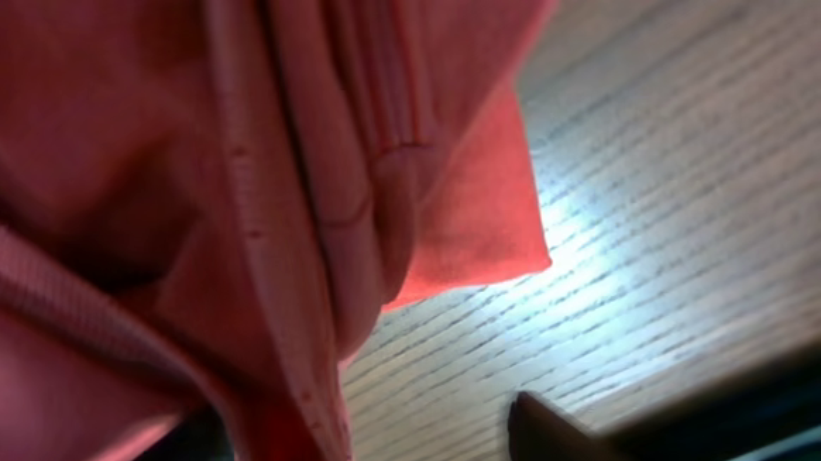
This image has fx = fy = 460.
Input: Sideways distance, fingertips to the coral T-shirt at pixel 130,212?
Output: left: 2 inches
